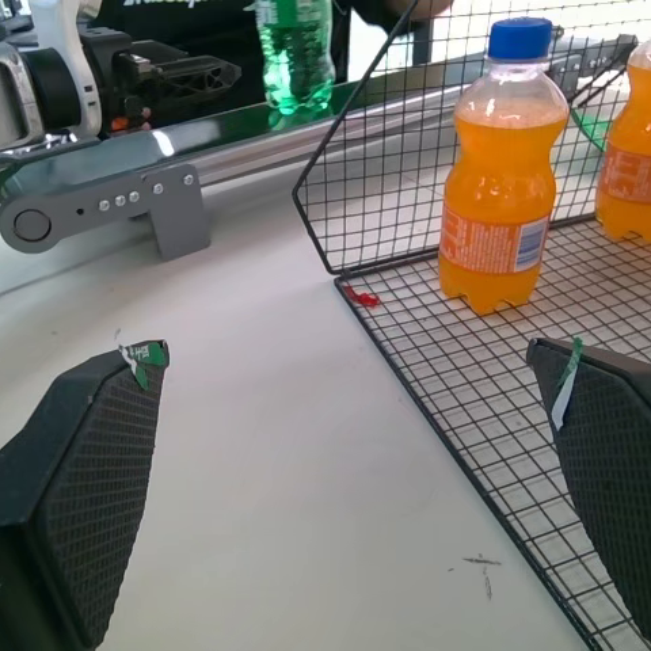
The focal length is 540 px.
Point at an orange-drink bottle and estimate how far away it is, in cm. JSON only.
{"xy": [495, 204], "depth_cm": 28.7}
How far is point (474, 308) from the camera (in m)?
0.330
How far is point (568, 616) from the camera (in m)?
0.189
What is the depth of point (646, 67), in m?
0.337
